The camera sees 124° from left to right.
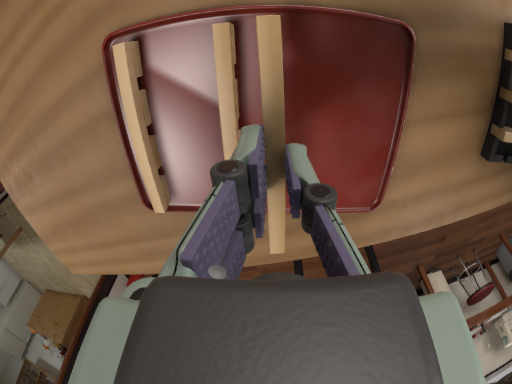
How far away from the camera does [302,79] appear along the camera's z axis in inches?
6.88

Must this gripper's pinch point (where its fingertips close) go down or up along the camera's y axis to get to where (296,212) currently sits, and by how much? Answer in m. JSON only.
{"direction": "down", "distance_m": 0.021}

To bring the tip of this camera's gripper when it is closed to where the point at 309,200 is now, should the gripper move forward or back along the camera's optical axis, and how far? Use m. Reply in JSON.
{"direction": "back", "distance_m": 0.038}

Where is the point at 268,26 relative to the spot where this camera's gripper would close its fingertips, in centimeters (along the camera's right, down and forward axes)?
(-0.5, -7.0, -3.5)

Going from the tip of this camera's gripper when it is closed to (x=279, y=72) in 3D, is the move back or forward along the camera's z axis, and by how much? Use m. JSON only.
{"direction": "back", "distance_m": 0.021}

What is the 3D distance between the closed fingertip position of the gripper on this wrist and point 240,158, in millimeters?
37

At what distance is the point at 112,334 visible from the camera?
3.5cm

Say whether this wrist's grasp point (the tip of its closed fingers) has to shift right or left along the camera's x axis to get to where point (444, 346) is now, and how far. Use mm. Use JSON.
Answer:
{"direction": "right", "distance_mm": 24}

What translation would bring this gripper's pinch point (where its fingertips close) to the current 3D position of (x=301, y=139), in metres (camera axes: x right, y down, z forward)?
(0.030, -0.036, 0.075)

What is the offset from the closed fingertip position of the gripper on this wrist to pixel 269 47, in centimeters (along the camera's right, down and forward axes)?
(-0.4, -6.1, -2.9)

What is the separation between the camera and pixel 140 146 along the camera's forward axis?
19.1 centimetres

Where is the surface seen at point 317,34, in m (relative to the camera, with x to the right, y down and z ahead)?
(0.048, -0.123, 0.152)

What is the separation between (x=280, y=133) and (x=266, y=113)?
0.047 feet

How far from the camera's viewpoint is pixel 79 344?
3.627 feet

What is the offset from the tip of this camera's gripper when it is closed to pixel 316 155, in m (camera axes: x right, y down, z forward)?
(0.046, -0.023, 0.083)

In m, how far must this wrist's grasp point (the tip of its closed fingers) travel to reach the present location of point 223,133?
0.071

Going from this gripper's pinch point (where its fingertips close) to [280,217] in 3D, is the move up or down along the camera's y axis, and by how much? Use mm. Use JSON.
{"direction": "down", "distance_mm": 30}

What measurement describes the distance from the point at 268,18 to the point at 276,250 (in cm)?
16.4

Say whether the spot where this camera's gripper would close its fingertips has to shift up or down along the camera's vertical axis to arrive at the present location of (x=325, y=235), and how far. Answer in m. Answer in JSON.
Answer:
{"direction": "down", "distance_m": 0.027}
